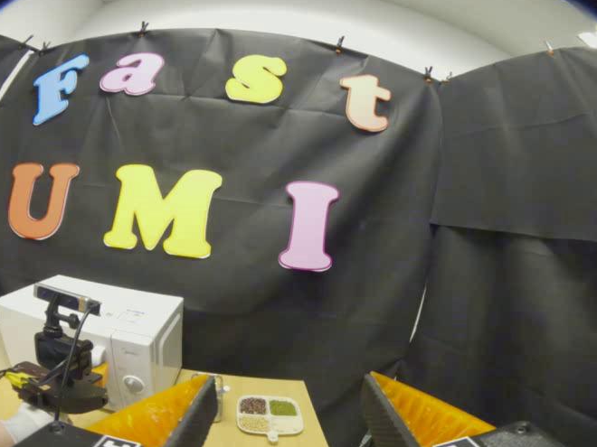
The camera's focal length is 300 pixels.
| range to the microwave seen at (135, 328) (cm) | 46.2 |
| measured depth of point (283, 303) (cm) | 88.9 |
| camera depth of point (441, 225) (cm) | 95.7 |
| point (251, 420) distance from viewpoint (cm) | 49.9 |
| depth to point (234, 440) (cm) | 43.0 |
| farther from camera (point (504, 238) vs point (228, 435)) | point (504, 238) |
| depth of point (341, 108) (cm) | 95.6 |
